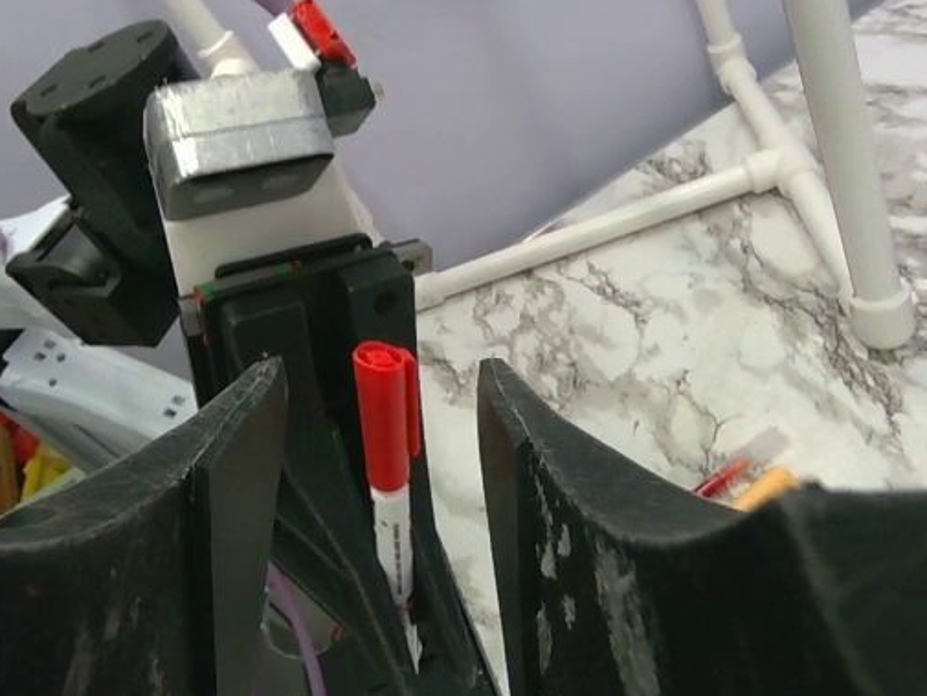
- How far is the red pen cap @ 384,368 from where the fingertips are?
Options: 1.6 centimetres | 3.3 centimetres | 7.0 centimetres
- 1.6 centimetres
